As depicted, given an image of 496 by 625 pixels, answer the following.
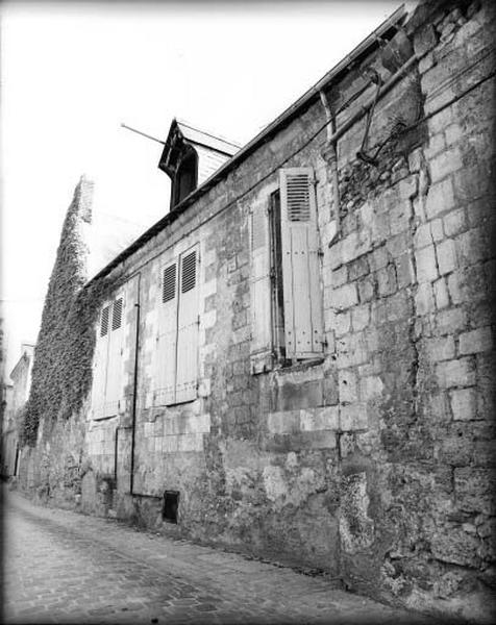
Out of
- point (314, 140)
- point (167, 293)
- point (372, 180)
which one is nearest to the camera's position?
point (372, 180)

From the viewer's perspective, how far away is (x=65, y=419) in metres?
11.0

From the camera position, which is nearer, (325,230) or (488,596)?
(488,596)

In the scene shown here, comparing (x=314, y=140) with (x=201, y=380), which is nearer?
(x=314, y=140)

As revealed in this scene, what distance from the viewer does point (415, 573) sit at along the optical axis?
332 centimetres

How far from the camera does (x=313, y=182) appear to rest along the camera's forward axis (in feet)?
16.7

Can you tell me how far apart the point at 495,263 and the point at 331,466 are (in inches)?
84.2

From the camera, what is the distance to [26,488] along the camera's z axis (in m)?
13.5

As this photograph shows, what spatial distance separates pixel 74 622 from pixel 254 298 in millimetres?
3399

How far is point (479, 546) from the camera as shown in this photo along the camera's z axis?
2957 millimetres

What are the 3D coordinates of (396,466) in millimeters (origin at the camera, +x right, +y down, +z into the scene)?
(1050, 1087, 3580)

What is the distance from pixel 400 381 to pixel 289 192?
7.81 ft

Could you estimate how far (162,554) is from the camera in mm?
5262

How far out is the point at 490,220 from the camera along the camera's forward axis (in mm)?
3211

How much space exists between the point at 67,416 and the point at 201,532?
6.05m

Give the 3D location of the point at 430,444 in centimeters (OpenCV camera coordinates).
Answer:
(122, 88, 337)

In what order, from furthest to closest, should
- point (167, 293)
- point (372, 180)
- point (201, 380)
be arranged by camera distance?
point (167, 293), point (201, 380), point (372, 180)

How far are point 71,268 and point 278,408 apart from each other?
29.8 ft

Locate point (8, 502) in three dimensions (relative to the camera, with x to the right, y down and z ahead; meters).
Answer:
(-5.70, 4.53, 12.06)

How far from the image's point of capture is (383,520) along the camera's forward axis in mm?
3621

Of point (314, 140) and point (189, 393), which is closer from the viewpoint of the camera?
point (314, 140)

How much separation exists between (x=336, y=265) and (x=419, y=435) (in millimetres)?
1679

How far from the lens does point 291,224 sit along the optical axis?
16.5 ft
